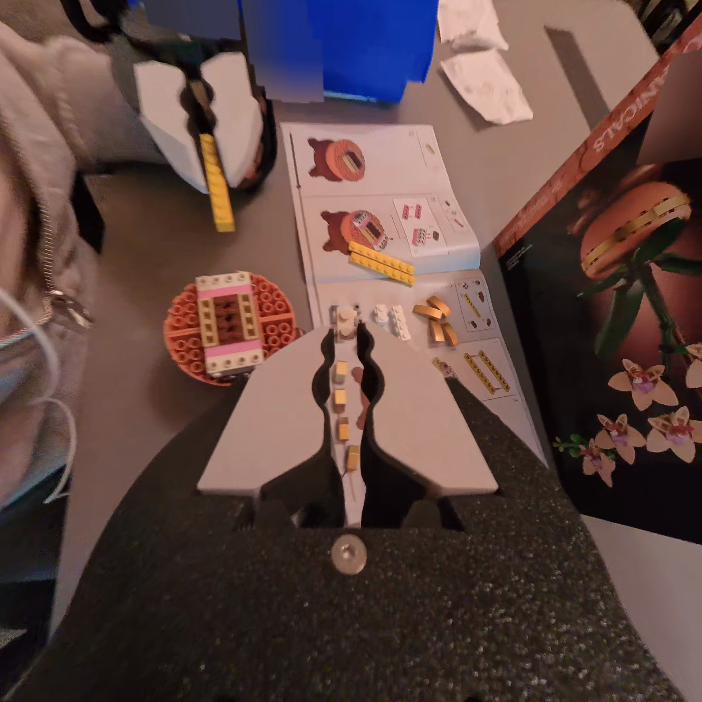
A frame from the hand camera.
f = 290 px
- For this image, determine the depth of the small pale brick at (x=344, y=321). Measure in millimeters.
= 141
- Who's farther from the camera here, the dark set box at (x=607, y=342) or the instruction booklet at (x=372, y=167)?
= instruction booklet
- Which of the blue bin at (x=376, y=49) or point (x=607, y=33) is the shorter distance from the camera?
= blue bin at (x=376, y=49)
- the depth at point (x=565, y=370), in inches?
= 9.2
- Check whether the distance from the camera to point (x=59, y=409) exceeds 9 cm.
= Yes
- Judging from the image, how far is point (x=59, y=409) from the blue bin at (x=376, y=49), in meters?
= 0.419
